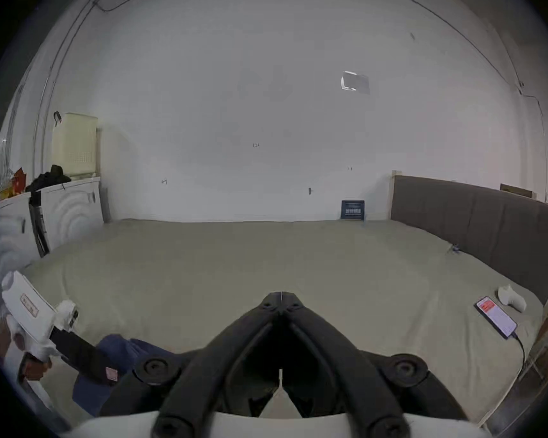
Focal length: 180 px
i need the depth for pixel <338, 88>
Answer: Maybe 94.7 centimetres.
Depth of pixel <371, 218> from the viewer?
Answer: Looks like 118.2 centimetres.
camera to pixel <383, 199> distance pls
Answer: Its depth is about 114.9 centimetres.
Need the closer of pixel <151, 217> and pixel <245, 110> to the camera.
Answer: Should be pixel <245, 110>.
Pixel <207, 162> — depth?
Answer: It's roughly 105.8 centimetres from the lens.
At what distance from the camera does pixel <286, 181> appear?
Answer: It's roughly 110.3 centimetres from the lens.
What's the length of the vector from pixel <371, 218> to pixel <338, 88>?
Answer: Looks like 94.0 centimetres.
